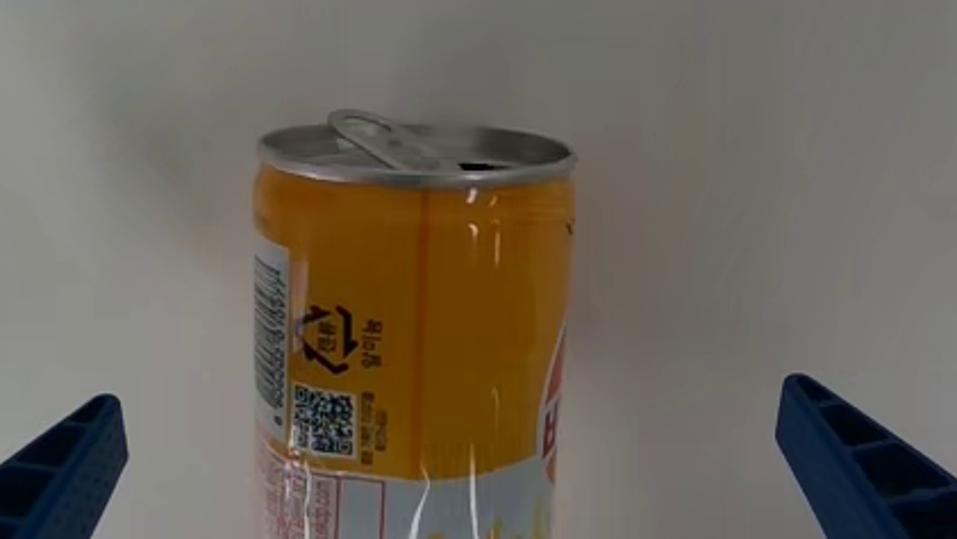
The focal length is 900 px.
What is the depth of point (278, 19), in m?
0.175
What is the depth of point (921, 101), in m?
0.157
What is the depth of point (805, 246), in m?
0.164
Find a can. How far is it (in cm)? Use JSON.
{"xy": [417, 494], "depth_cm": 13.1}
